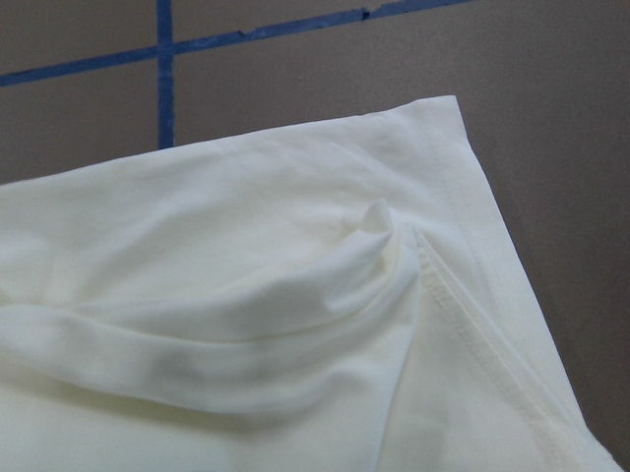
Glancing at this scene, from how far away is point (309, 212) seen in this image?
22.0 cm

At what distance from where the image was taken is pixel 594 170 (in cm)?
22.7

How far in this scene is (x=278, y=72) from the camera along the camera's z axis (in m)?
0.268

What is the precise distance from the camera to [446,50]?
10.39 inches

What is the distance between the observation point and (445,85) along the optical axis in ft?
0.836

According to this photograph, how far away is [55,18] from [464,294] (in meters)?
0.310

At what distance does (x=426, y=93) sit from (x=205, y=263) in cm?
15.2

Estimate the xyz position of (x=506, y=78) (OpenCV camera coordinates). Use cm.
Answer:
(10.6, -8.7, 25.3)

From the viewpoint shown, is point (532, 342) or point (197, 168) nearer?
point (532, 342)

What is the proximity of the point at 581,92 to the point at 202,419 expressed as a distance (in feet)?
0.816

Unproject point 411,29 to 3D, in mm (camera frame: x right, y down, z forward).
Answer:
(57, -123, 273)

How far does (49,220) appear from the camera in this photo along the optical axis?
0.219 m

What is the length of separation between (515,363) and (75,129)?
262 mm

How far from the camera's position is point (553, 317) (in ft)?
0.662

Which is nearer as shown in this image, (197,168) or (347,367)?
(347,367)

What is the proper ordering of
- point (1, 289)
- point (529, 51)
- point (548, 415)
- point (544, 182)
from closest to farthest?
point (548, 415)
point (1, 289)
point (544, 182)
point (529, 51)

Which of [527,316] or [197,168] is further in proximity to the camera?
[197,168]

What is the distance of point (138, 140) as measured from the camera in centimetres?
25.8

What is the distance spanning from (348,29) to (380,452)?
0.232 m

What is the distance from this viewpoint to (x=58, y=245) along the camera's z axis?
0.214 meters

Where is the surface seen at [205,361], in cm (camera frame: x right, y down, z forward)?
(-4.3, 5.0, 17.8)

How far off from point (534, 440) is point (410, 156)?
0.138 meters

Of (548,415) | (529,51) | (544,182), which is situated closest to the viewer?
(548,415)
